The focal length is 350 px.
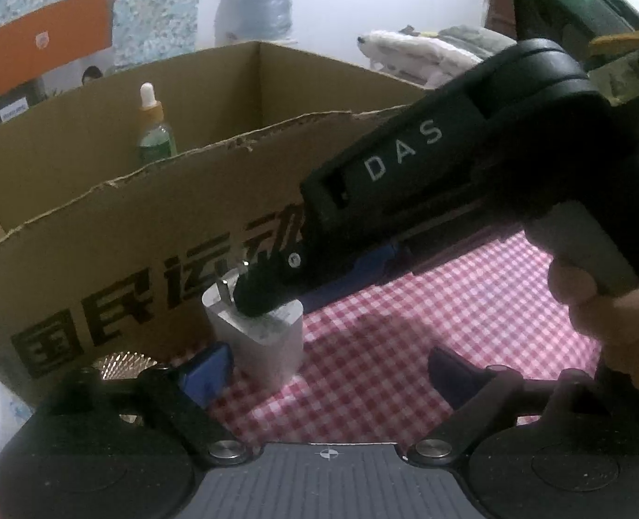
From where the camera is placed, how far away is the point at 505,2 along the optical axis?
1.902 m

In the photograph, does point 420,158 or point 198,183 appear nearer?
point 420,158

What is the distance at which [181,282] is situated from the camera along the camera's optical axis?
0.443ft

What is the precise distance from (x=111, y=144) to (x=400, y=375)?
282 millimetres

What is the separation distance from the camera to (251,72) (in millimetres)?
293

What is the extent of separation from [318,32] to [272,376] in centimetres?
200.6

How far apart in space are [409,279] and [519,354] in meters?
0.086

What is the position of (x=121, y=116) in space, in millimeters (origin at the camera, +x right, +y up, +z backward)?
(-167, 120, -241)

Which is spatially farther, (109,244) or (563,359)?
(563,359)

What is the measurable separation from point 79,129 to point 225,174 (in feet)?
0.694

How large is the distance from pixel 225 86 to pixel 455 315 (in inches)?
10.74

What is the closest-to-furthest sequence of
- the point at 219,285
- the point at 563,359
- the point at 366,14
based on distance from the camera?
the point at 219,285 → the point at 563,359 → the point at 366,14

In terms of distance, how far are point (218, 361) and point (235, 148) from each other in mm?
76

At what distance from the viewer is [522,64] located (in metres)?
0.048

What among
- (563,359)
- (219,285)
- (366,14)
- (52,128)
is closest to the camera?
(219,285)

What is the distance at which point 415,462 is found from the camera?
5.9 cm

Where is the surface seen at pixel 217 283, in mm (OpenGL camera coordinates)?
(-43, -10, -141)

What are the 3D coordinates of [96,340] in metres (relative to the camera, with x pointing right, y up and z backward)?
(-0.093, -0.033, -0.120)

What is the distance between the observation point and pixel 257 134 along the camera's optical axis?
11.2 centimetres

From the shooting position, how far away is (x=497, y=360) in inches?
7.00

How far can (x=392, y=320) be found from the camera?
0.196 m

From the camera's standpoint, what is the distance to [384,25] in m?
1.823

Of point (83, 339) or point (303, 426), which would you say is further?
point (303, 426)
